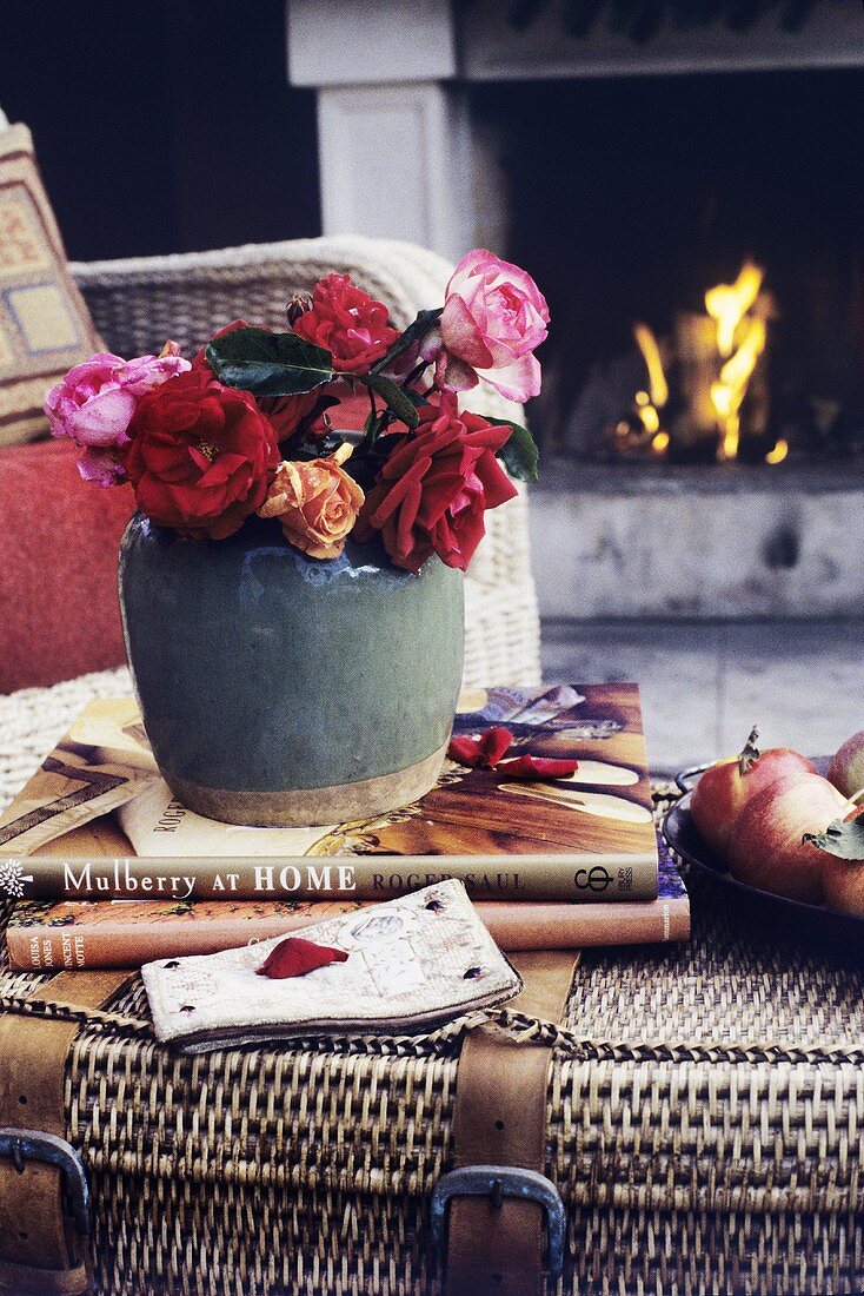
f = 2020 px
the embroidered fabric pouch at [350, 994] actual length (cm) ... 18.1
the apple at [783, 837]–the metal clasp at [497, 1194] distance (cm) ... 26.5
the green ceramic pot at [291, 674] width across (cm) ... 19.4
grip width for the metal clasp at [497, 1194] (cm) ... 6.6
